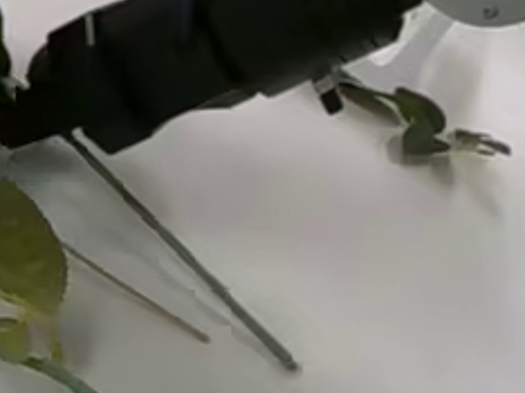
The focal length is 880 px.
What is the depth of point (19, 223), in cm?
34.1
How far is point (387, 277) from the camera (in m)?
0.527
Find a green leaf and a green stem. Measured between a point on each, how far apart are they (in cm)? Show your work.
Green leaf: at (16, 250), depth ≈ 34.0 cm
Green stem: at (185, 257), depth ≈ 46.1 cm
Offset in the image plane ≈ 7.0 cm
Depth offset = 46.1 − 34.0 = 12.1 cm
Straight-line distance = √(offset in the image plane² + depth offset²) = √(7.0² + 12.1²) = 14.0 cm
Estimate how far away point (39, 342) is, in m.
0.337
